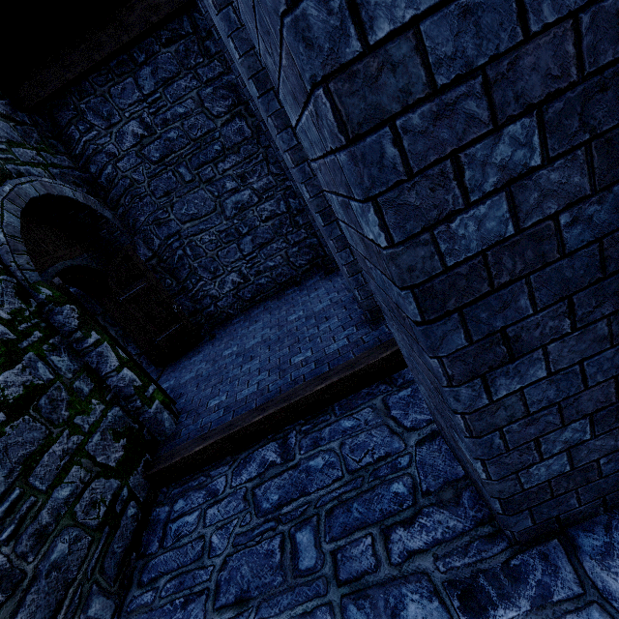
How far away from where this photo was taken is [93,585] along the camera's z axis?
117 inches

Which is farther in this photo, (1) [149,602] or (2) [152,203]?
(2) [152,203]

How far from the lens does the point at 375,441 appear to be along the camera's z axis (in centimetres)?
320

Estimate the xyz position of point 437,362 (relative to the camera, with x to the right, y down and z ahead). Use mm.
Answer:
(572, 235, 1382)

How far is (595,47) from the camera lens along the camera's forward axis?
944 mm

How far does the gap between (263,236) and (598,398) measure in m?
6.47

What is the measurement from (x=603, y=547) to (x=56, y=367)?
17.0 feet

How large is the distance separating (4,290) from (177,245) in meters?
3.68

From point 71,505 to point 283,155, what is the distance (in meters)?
4.52

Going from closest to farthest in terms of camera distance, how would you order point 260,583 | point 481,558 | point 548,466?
point 548,466 < point 481,558 < point 260,583

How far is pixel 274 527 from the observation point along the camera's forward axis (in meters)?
2.96

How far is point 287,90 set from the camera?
4.50 feet

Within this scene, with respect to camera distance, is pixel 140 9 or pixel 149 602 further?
pixel 140 9

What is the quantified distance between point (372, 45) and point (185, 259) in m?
6.97

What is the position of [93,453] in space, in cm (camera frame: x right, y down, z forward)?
(-252, 167, 360)

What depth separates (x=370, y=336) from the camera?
167 inches

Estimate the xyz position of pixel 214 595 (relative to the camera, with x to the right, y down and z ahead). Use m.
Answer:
(-0.83, 2.50, 2.71)

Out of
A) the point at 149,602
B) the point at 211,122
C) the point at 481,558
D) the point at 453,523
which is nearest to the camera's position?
the point at 481,558

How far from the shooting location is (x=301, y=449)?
11.8ft

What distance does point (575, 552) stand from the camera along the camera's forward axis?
187 centimetres

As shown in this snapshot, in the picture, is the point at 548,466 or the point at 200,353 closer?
the point at 548,466

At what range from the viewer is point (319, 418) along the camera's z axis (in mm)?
3867

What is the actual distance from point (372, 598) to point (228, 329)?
585 centimetres
